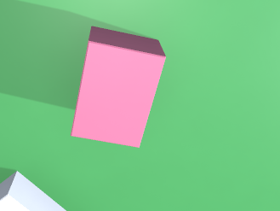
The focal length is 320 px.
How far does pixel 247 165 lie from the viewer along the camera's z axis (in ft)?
1.000

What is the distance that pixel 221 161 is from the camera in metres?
0.300

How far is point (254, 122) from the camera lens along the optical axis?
283 millimetres

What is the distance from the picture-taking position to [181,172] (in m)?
0.303

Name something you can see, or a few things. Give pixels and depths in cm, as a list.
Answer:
- box (117, 86): 21.5 cm

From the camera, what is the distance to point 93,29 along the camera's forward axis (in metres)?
0.224

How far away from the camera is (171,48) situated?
24.6 centimetres

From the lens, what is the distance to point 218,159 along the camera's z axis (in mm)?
299
